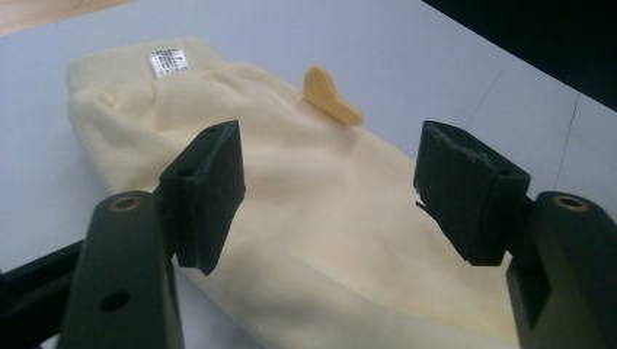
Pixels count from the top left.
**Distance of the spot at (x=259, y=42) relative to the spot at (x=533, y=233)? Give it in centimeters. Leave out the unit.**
28.0

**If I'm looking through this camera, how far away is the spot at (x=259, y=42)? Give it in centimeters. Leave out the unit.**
29.5

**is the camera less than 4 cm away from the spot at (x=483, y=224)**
no

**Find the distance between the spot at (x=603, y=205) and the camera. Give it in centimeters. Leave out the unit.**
27.9

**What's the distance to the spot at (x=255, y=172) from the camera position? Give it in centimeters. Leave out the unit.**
19.2

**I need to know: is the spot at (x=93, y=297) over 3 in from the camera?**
no

